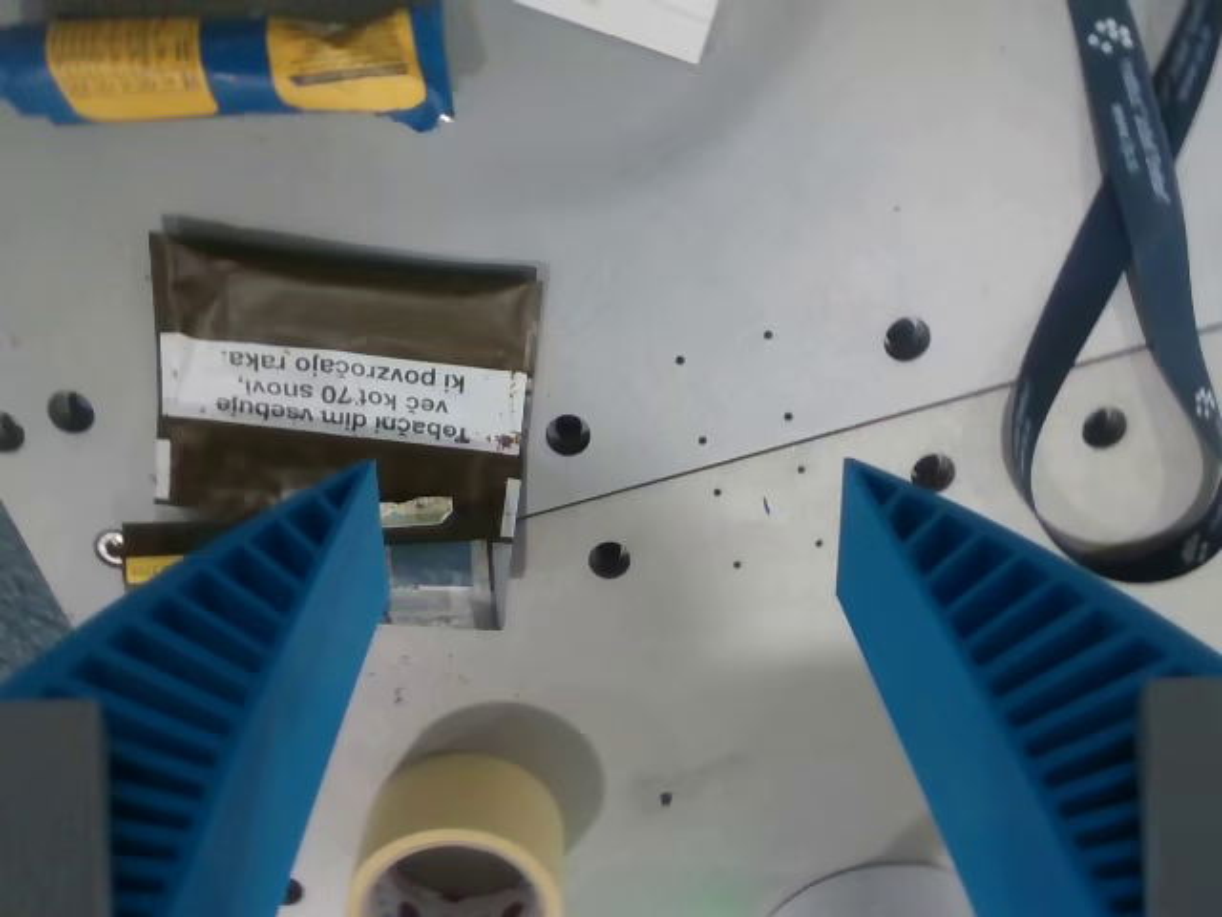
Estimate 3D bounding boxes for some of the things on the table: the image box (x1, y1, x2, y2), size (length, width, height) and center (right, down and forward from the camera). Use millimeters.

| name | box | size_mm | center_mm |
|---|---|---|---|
| brown tobacco pouch | [151, 231, 542, 541] | [144, 109, 15] | [-105, -26, 455] |

